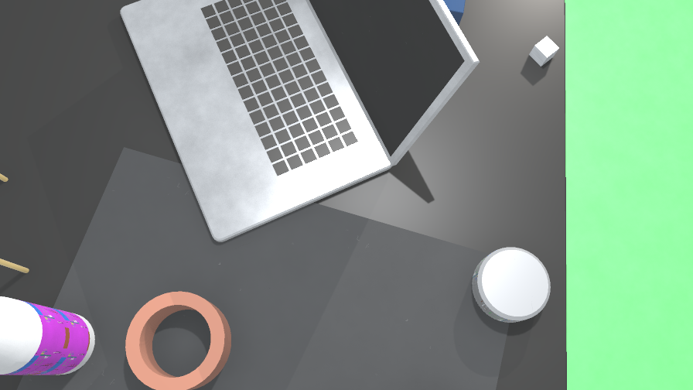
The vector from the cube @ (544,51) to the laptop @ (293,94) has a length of 13.3 in.
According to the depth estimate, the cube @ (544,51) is 30.5 in from the camera.
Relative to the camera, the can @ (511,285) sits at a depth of 26.2 in.
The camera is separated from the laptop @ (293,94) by 29.7 in.
